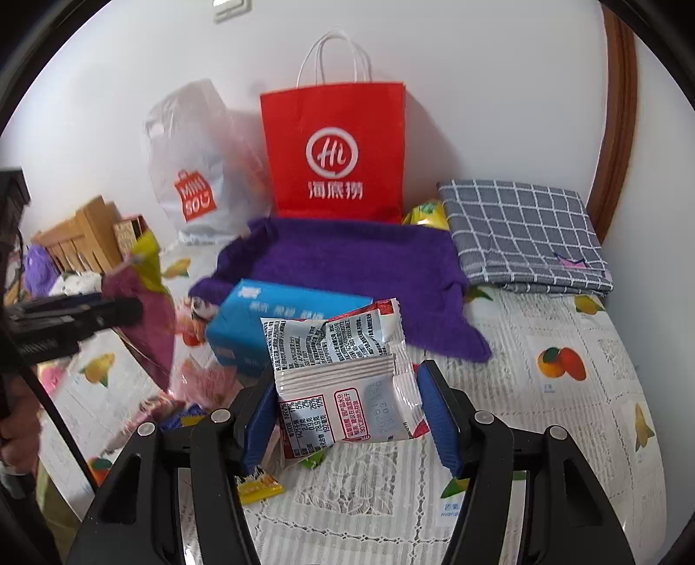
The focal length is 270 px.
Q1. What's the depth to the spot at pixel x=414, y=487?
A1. approximately 17 centimeters

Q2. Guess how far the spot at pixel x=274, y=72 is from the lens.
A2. approximately 36 centimeters

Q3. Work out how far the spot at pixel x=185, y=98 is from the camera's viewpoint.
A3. approximately 28 centimeters

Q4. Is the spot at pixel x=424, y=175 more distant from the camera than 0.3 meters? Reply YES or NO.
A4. YES

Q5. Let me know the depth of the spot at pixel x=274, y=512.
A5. approximately 15 centimeters

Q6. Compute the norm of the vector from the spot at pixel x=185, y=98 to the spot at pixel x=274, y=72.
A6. approximately 18 centimeters

